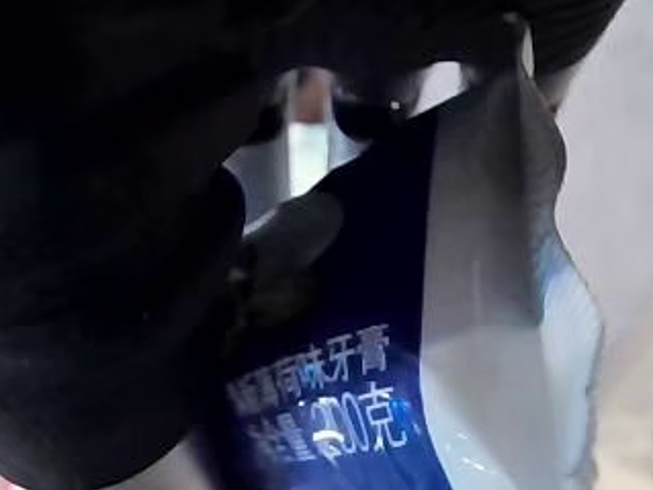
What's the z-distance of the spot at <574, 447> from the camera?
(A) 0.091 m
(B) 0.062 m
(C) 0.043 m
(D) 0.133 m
(A) 0.091 m

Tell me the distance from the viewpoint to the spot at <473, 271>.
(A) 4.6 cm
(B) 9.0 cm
(B) 9.0 cm

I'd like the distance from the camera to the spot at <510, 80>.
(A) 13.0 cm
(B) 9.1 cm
(B) 9.1 cm

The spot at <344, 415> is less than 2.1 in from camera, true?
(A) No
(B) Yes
(A) No

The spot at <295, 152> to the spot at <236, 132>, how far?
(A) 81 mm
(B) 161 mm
(A) 81 mm

